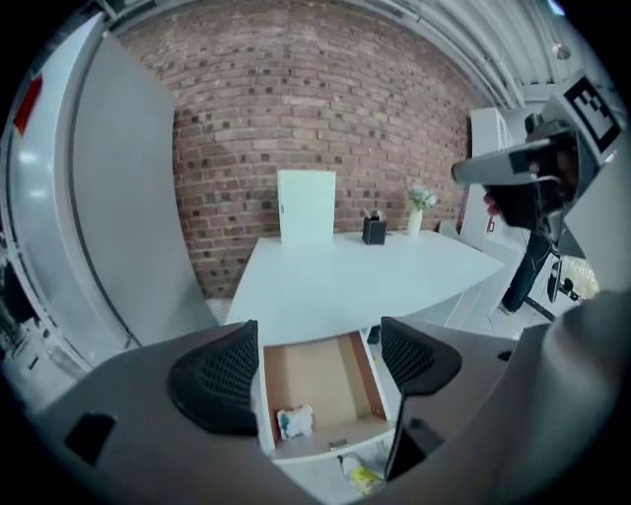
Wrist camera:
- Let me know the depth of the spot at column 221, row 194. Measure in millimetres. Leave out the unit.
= 610
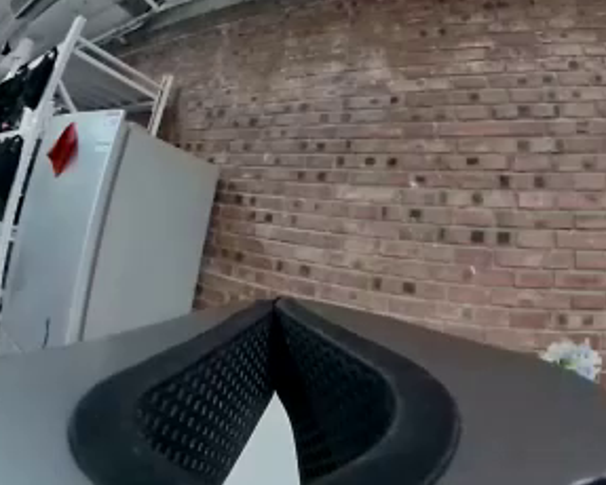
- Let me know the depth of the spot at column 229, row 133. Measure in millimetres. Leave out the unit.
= 1353
